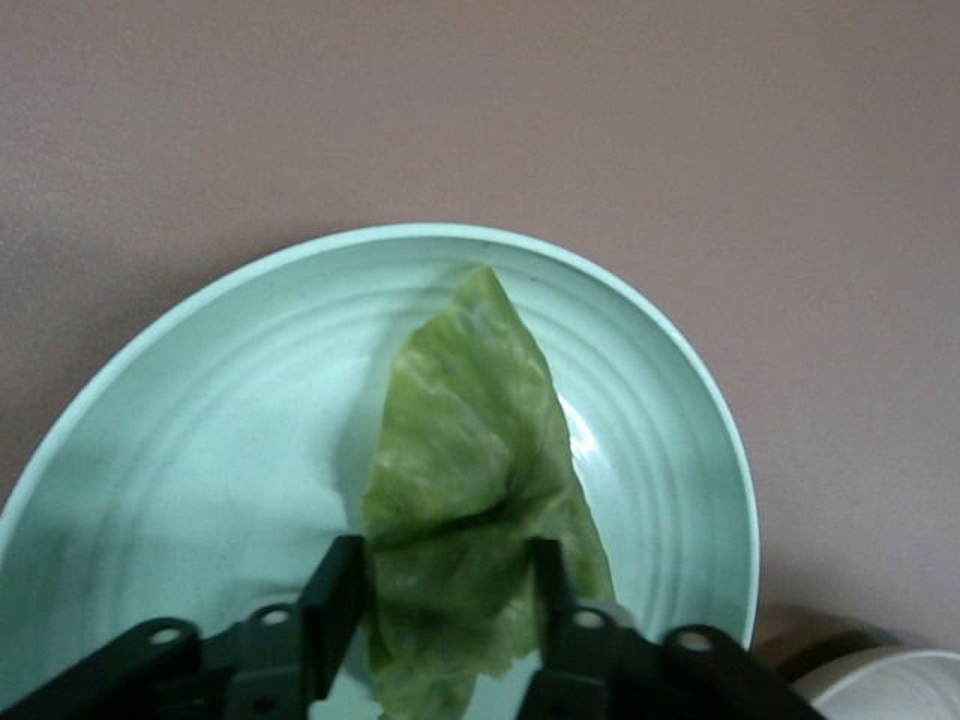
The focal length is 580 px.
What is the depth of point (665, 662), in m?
0.11
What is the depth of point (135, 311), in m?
0.14
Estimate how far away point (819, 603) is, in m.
0.23
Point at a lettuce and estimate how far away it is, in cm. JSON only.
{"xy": [477, 495], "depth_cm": 14.8}
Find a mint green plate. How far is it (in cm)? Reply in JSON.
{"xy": [195, 452], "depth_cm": 13.8}
